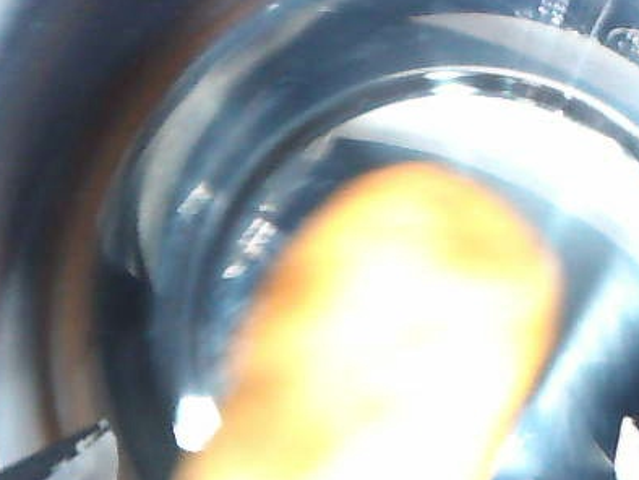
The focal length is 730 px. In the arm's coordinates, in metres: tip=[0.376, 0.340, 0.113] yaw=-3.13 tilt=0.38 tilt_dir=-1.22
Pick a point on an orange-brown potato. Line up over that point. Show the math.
Orange-brown potato: at (378, 378)
Going straight down, the gripper lands at: (398, 417)
Gap right in the image ≈ -0.005 m
Gap up in the image ≈ 0.008 m
Image right, in the arm's axes = (cos(yaw), sin(yaw)) = (cos(-3.13), sin(-3.13)) = (-1.000, -0.012)
Image up, in the arm's axes = (-sin(yaw), cos(yaw)) = (0.012, -1.000)
Move = gap right × image right + gap up × image up = -0.005 × (-1.000, -0.012) + 0.008 × (0.012, -1.000) = (0.005, -0.008) m
Goal = tip + move = (0.376, 0.340) + (0.005, -0.008) = (0.381, 0.332) m
Distance to move = √(0.005² + (-0.008)²) = 0.009 m
Already lined up (within 0.02 m)? 0.009 < 0.02, so yes
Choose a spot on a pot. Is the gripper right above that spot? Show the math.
Pot: at (15, 159)
Going straight down, the gripper lands at: (398, 417)
Gap right in the image ≈ -0.081 m
Gap up in the image ≈ 0.055 m
Image right, in the arm's axes = (cos(yaw), sin(yaw)) = (cos(-3.13), sin(-3.13)) = (-1.000, -0.012)
Image up, in the arm's axes = (-sin(yaw), cos(yaw)) = (0.012, -1.000)
Move = gap right × image right + gap up × image up = -0.081 × (-1.000, -0.012) + 0.055 × (0.012, -1.000) = (0.082, -0.054) m
Goal = tip + move = (0.376, 0.340) + (0.082, -0.054) = (0.458, 0.286) m
Distance to move = √(0.082² + (-0.054)²) = 0.098 m
Lined up (within 0.02 m)? 0.098 ≥ 0.02, so no
